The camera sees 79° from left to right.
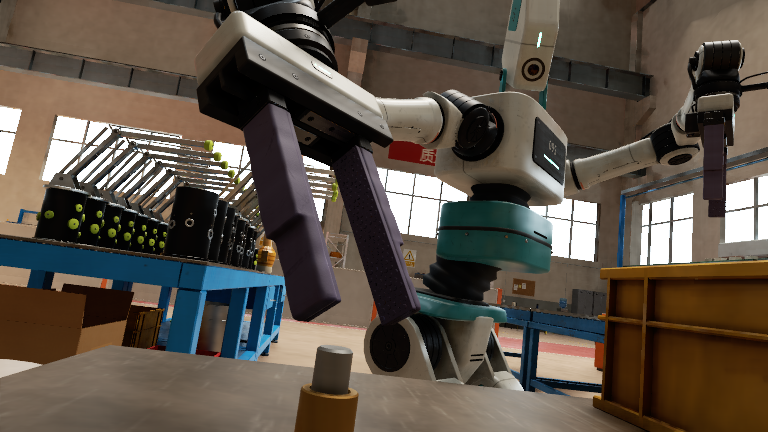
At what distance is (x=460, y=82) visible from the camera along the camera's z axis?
1891.0 centimetres

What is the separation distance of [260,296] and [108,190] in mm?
1367

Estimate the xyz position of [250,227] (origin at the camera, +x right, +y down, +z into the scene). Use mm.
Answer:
(-874, 75, 3057)

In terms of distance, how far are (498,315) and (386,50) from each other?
1768.9 centimetres

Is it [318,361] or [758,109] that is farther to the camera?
[758,109]

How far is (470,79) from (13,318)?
18956 millimetres

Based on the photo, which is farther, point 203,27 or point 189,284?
point 203,27

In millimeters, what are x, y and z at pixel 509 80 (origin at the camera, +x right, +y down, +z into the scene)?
(286, -309, 1066)

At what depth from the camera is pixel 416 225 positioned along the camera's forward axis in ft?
59.189

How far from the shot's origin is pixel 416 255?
1767.4 centimetres

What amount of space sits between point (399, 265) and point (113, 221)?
8.741ft

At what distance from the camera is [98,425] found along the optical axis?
25.0 centimetres

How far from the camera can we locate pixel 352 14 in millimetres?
18682

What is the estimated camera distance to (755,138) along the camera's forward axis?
44.784 feet

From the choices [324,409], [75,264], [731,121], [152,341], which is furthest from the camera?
[152,341]

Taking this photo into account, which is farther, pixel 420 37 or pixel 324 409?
pixel 420 37

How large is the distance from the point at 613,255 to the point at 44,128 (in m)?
21.832

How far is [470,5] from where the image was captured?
1945.7cm

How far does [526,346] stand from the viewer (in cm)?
411.6

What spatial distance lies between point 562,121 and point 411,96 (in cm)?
638.0

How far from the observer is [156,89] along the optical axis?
16111 millimetres

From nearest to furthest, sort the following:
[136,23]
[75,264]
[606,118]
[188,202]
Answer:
[75,264], [188,202], [136,23], [606,118]

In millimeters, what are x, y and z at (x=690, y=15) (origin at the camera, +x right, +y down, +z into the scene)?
(11217, -7338, 17098)
